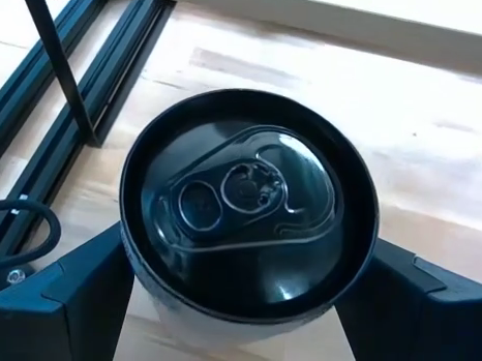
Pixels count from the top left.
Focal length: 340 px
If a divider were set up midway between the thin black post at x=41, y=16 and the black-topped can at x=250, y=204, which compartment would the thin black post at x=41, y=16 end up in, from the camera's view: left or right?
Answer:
left
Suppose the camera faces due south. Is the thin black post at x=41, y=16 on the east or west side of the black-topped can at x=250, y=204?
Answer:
east
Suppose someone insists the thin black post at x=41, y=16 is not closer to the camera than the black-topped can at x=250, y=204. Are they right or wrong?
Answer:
right
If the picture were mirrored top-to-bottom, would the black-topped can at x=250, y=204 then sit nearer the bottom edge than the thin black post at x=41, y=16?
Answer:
no
